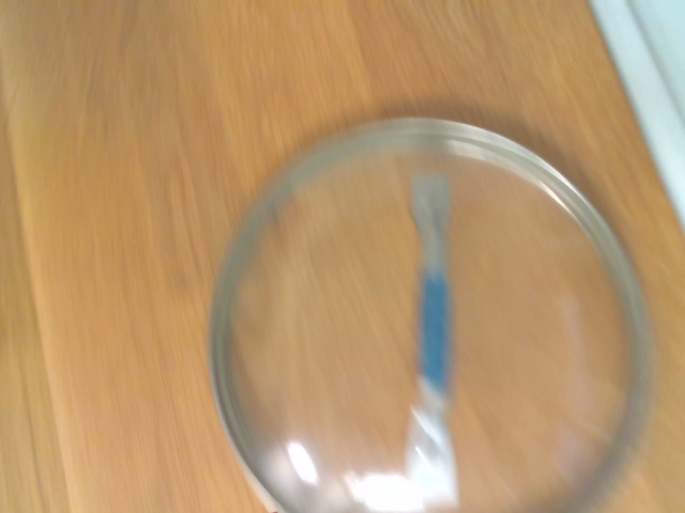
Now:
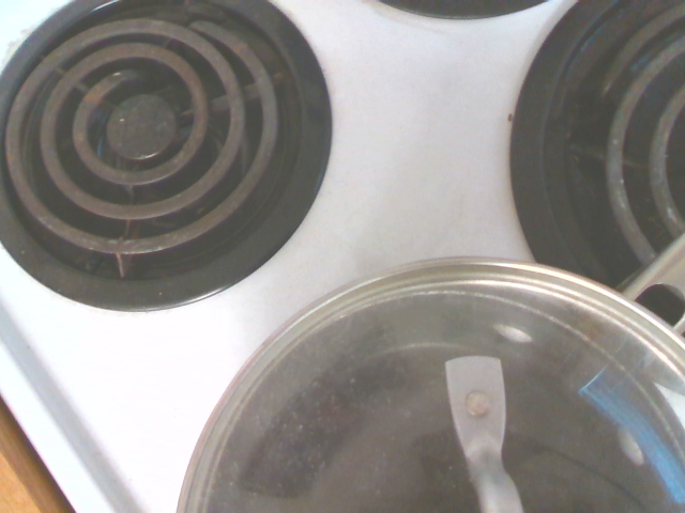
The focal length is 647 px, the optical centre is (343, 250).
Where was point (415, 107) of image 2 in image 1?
out of view
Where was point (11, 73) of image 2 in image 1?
out of view
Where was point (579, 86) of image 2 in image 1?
out of view
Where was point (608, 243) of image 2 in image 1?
out of view
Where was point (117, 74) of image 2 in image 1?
out of view
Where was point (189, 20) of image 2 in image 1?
out of view
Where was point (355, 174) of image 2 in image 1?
out of view
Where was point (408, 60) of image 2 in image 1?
out of view
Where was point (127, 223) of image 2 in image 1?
out of view
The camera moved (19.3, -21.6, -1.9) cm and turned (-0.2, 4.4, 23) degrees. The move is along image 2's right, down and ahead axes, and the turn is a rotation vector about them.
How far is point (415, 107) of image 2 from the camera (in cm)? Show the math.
Match in image 1: out of view, so can't triangulate
Estimated depth ≈ 33.2 cm
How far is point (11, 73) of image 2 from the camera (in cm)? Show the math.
Match in image 1: out of view, so can't triangulate
Estimated depth ≈ 34.6 cm
